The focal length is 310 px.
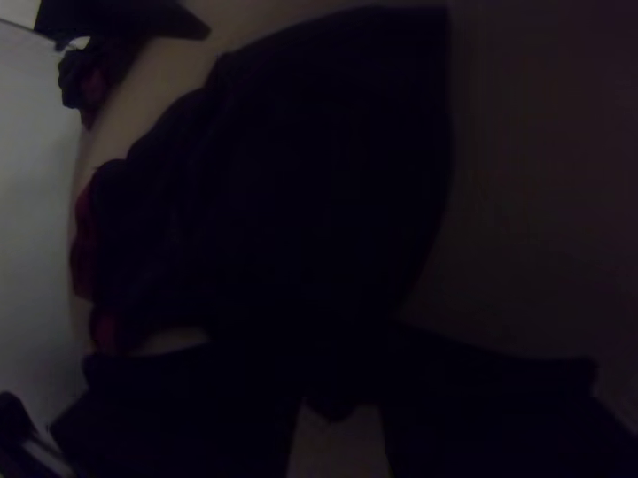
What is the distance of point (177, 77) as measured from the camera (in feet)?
0.797

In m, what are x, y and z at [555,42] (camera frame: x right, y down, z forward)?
(0.104, -0.091, 0.084)

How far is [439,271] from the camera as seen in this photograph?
98mm

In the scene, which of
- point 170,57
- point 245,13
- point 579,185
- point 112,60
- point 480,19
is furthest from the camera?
point 112,60

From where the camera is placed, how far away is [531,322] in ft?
0.279

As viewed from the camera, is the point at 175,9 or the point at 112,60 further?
the point at 112,60

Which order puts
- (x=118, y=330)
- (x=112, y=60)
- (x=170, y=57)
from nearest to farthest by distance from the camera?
(x=118, y=330) < (x=170, y=57) < (x=112, y=60)

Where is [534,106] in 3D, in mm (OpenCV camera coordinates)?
(84, -54, 91)

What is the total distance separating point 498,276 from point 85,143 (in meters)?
0.645

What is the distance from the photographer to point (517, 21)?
3.70 inches

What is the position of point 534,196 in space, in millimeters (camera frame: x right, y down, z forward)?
(77, -16, 89)

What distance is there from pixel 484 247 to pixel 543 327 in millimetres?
37

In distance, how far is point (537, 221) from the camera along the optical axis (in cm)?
8.8

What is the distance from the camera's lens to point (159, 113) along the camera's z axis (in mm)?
248

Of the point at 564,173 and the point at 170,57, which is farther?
the point at 170,57

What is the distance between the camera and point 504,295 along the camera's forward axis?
0.301ft

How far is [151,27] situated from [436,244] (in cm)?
16.0

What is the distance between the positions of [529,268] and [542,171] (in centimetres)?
3.7

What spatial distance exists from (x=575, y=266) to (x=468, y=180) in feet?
0.170

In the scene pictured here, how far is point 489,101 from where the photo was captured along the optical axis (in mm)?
101

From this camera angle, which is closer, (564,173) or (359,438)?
(564,173)

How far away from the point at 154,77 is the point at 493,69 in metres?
0.340

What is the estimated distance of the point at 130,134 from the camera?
0.928 feet
